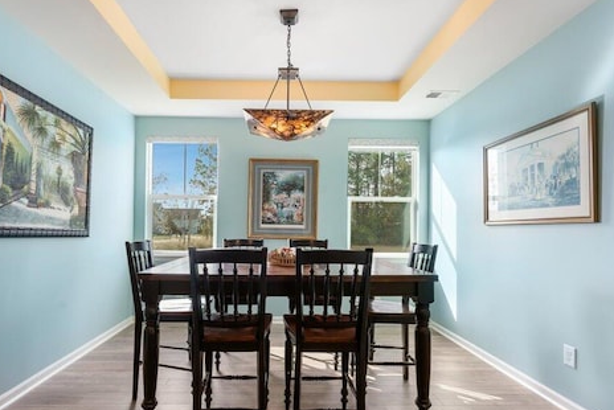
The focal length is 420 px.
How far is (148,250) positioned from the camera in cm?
302

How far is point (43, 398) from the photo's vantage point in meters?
2.44

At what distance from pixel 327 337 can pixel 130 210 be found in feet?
11.2

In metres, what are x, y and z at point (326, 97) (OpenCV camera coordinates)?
(0.18, -1.08, 4.28)

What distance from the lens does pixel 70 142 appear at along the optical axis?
321 cm

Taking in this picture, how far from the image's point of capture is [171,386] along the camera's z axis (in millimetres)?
2664

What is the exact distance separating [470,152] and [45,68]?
354 centimetres

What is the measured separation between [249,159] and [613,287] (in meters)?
3.58

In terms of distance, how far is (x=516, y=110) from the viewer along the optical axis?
3252 mm

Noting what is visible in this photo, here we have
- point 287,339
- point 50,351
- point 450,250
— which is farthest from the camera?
point 450,250

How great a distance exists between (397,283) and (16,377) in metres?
2.39

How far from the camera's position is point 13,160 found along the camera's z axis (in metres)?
2.46

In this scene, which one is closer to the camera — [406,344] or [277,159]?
[406,344]

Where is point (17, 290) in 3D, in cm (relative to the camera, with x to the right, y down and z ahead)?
(-183, 54, 253)

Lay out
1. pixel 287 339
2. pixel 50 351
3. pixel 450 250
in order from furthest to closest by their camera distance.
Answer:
pixel 450 250, pixel 50 351, pixel 287 339

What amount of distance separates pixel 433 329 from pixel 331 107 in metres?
2.62

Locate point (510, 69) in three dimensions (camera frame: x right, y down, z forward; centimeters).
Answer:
(155, -103, 335)

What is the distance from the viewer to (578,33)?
2612mm

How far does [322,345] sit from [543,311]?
172 cm

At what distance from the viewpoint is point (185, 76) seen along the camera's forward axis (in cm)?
408

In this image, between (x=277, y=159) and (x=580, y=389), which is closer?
(x=580, y=389)

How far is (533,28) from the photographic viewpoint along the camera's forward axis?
9.18ft

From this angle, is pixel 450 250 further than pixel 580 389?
Yes
